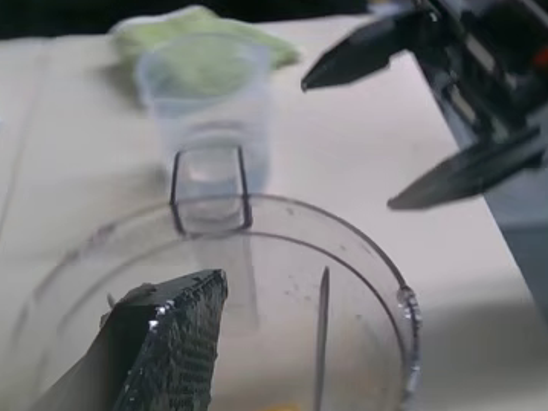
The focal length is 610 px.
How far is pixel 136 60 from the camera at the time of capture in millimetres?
637

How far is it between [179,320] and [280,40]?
667 mm

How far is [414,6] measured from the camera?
11.67 inches

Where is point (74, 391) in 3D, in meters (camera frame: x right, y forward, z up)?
(-0.021, 0.066, -0.020)

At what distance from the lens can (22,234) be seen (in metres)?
0.48

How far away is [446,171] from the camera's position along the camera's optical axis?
0.26 meters

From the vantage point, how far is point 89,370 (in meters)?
0.07

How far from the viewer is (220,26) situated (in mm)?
691

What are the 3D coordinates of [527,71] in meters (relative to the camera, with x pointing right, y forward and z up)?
(0.114, 0.261, 0.061)

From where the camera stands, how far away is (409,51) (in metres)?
0.30

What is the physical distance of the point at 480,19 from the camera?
0.899 feet

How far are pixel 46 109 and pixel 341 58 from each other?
1.287 ft

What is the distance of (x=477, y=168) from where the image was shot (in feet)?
0.85

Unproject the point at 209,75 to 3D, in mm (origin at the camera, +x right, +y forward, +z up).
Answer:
(-49, 494, 103)
